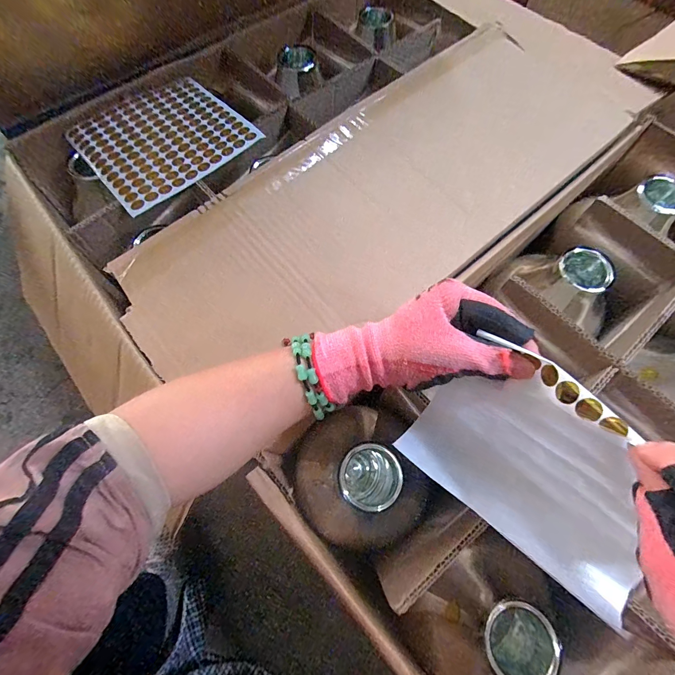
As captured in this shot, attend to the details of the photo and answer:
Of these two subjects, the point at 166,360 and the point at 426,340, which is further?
the point at 166,360

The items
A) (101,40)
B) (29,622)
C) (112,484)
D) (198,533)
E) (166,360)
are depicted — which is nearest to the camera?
(29,622)

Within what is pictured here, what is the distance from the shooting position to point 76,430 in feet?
0.668

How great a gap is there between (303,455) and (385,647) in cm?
16.3

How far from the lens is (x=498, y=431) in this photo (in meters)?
0.244

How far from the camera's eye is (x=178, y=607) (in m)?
0.489

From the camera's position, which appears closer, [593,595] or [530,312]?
[593,595]

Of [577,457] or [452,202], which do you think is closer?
[577,457]

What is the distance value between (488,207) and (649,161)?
0.852ft

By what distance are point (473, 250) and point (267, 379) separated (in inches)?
9.19

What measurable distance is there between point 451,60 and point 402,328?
38.5 cm

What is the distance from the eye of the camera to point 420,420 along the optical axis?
0.274m

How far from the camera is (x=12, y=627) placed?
148 millimetres

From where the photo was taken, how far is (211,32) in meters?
0.451

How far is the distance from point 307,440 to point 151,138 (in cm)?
37.9

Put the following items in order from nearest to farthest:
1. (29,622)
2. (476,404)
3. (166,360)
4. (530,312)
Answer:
(29,622), (476,404), (166,360), (530,312)

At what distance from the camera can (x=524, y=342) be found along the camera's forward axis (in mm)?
209

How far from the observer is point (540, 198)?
352 millimetres

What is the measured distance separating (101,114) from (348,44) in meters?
0.335

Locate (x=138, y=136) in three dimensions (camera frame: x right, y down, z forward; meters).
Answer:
(-0.227, -0.230, 0.393)

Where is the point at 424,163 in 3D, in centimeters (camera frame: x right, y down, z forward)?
(9.3, -18.6, 37.0)

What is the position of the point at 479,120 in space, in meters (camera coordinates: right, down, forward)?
(0.158, -0.240, 0.382)

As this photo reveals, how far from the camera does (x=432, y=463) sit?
10.10 inches
